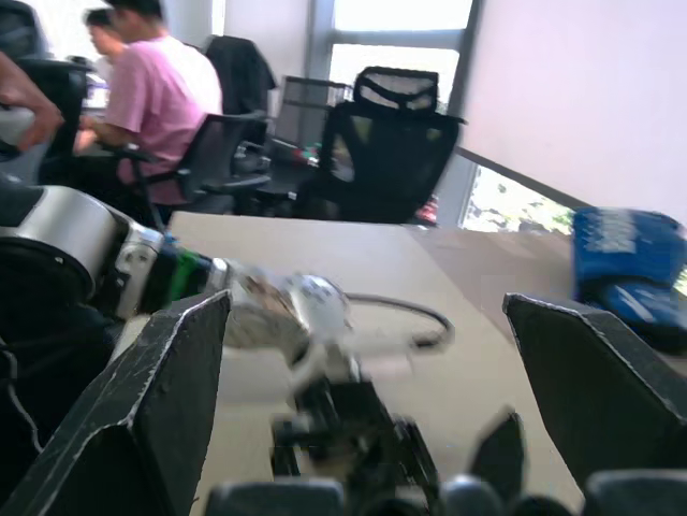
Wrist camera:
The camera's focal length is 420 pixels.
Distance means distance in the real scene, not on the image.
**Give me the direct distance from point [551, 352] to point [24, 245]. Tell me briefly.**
The straight-line distance between point [551, 352] and point [24, 245] is 11.4 in.

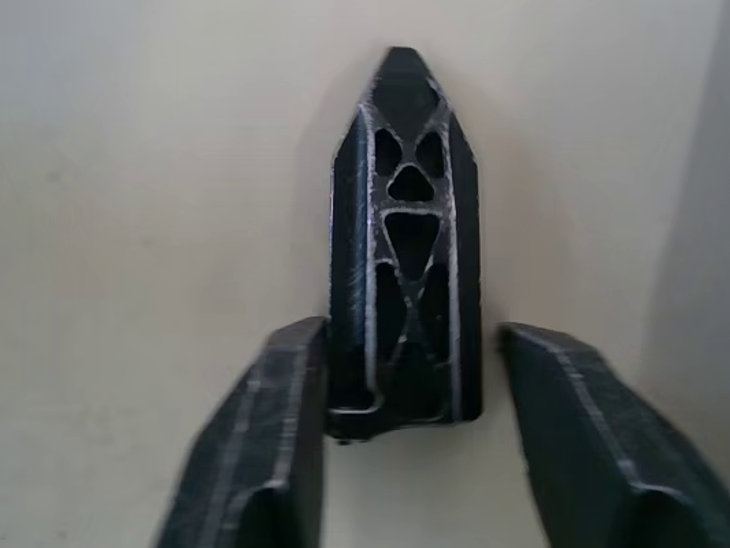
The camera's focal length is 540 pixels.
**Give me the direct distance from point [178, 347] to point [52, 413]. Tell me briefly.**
The straight-line distance between point [178, 347] and point [52, 413] is 1.1 in.

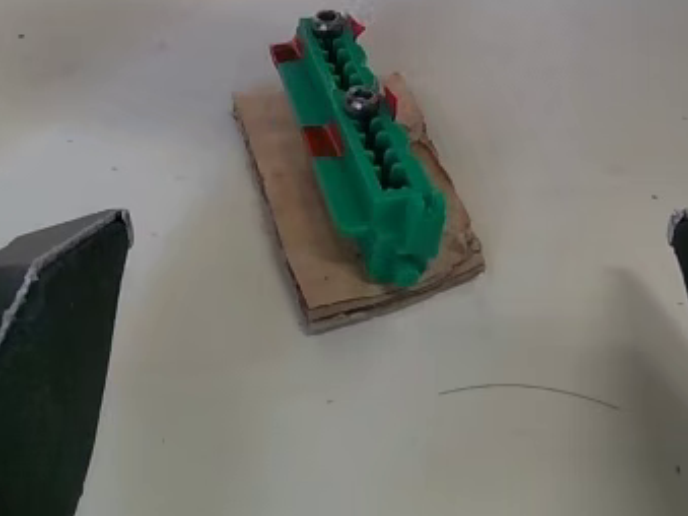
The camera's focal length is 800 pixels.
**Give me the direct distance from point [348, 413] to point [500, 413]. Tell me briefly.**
The straight-line distance between point [348, 413] and point [500, 413] is 0.7 in.

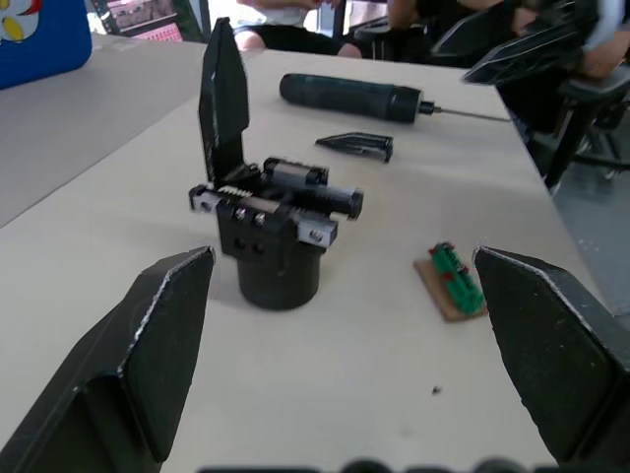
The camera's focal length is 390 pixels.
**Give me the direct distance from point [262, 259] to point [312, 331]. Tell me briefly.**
The straight-line distance between point [262, 259] and point [312, 331] is 1.9 in.

